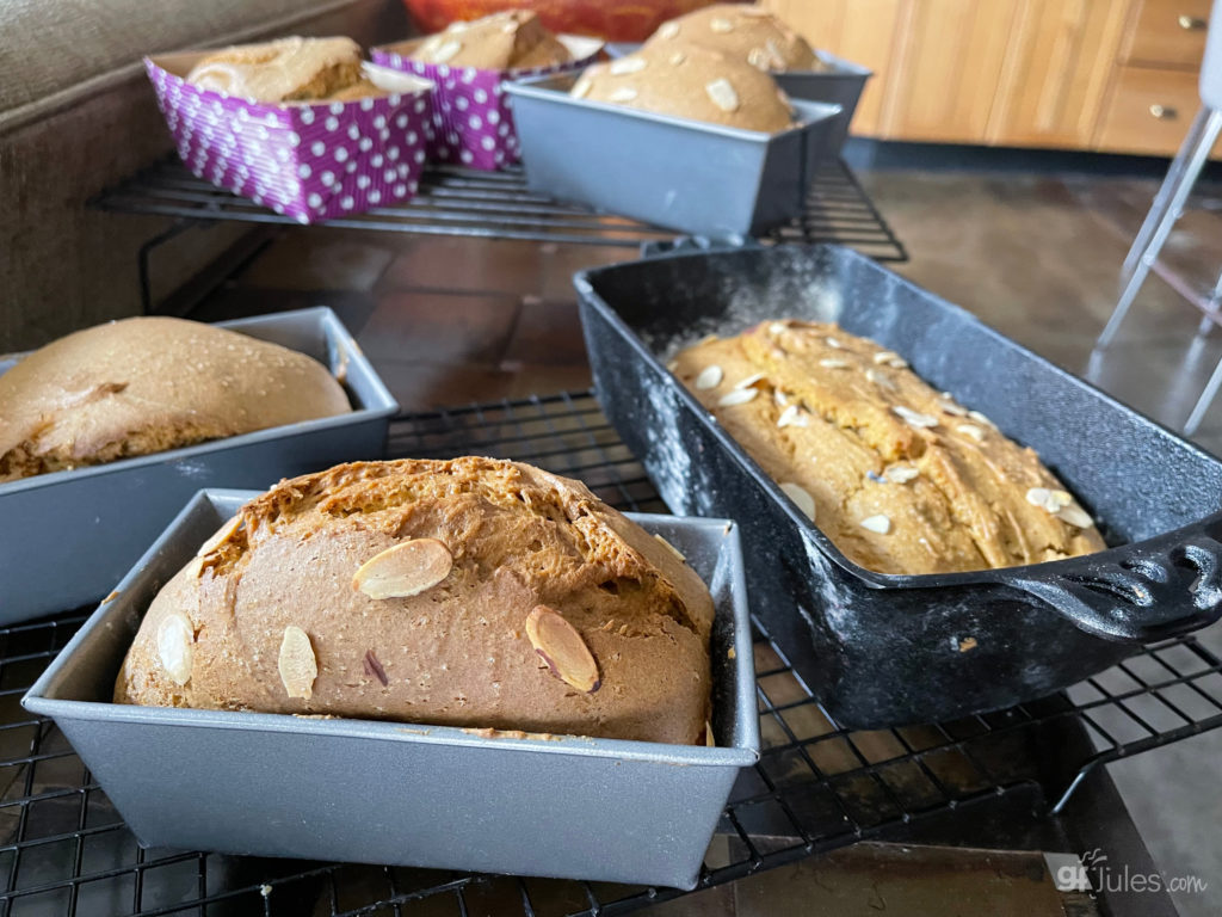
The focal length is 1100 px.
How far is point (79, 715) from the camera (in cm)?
24.5
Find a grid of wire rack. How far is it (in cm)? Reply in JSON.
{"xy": [503, 207], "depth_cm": 50.0}
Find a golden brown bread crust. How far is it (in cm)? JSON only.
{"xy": [448, 619], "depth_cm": 25.5}
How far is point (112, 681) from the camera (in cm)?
27.6
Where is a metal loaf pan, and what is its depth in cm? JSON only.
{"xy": [401, 759], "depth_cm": 24.6}
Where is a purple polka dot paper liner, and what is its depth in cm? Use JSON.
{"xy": [298, 146], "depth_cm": 43.8}
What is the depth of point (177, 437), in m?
0.34
